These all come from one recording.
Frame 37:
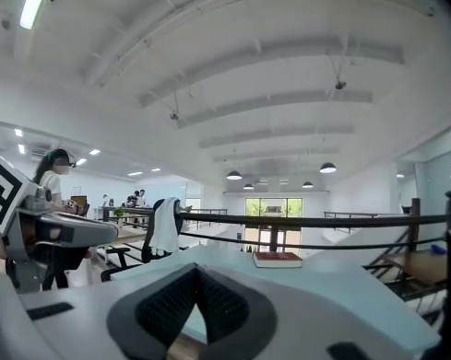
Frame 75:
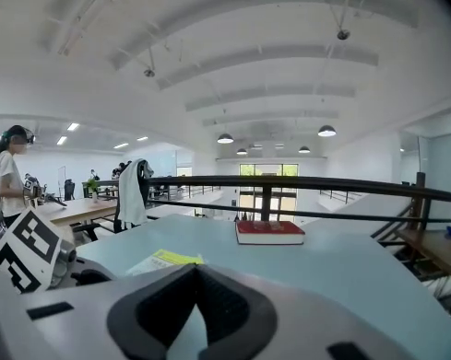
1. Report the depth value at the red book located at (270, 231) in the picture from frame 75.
0.5 m
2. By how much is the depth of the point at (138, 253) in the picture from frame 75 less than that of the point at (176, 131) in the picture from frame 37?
3.9 m
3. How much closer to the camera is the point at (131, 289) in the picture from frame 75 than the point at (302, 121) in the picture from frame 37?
4.1 m
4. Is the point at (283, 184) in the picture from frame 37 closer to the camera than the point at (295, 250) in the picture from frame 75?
nope
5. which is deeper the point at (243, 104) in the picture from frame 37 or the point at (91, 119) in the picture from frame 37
the point at (243, 104) in the picture from frame 37
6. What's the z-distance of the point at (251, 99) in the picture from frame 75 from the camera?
4.2 m
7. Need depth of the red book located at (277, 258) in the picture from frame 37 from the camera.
0.7 m
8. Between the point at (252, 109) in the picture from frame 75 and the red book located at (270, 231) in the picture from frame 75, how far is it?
5.3 m
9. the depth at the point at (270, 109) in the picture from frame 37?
3.7 m
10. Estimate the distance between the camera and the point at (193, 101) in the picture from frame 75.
4.5 m
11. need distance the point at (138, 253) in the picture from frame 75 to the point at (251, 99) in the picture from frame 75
4.9 m
